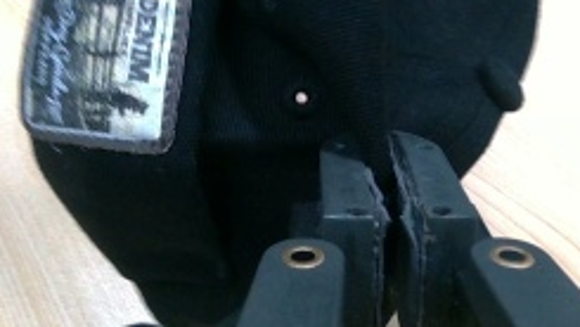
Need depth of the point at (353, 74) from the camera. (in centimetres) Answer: Its depth is about 9.5 cm.
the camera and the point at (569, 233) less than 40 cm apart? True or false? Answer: true
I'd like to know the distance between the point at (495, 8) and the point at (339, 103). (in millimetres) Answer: Around 56 mm.
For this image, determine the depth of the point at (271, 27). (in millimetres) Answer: 102 mm or so.
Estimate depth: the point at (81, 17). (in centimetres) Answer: It's about 9.1 cm away.
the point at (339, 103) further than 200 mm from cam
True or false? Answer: false
